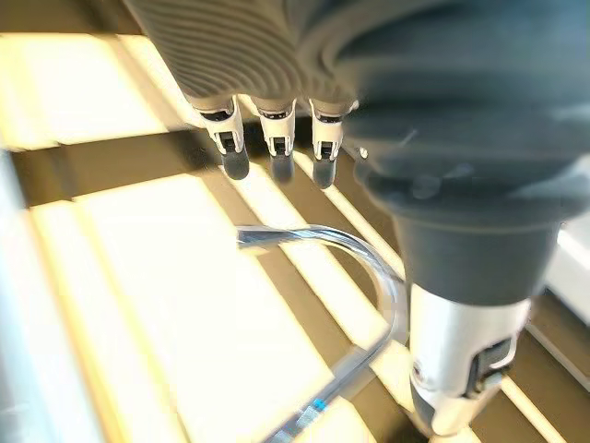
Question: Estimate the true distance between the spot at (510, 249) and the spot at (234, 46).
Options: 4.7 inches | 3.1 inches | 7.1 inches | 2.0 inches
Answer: 3.1 inches

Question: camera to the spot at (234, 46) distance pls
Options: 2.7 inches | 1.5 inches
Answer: 2.7 inches

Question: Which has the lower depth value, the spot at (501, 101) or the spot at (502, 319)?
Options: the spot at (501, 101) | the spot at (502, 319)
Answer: the spot at (501, 101)

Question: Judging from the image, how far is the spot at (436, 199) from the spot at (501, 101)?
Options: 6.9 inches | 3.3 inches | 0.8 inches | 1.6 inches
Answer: 0.8 inches

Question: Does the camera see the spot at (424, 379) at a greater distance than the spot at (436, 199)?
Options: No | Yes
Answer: Yes

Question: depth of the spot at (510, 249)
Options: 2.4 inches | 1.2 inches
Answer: 2.4 inches

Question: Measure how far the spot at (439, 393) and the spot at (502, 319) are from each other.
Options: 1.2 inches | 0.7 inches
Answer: 1.2 inches

